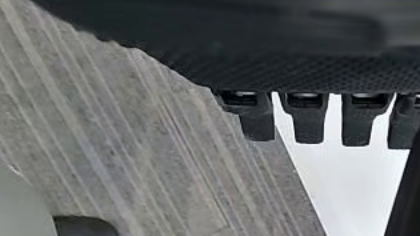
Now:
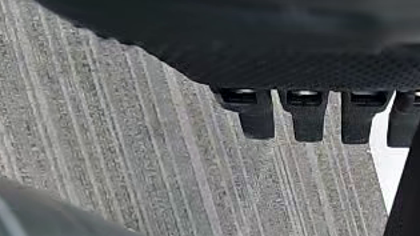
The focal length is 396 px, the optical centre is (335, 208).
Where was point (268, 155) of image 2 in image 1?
[152, 108]
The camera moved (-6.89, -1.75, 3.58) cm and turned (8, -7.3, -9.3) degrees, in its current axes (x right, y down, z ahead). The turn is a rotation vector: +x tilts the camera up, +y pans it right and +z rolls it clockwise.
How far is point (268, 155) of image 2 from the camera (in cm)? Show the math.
In image 1: (152, 108)
Lens distortion: small
Without the rotation = (152, 108) rotated by (-8, 7.3, 9.3) degrees = (227, 146)
Disparity in x = 227 - 268 = -41 px
Pixels from centre = 227 - 335 = -108 px
Depth = (focal length * move right - pixels from centre * move ahead) / disparity = (396 * (-6.89) - (-108) * 3.58) / (-41) = (-2728.44 - (-386.64)) / (-41) = -2341.8 / (-41) = 57.1 cm
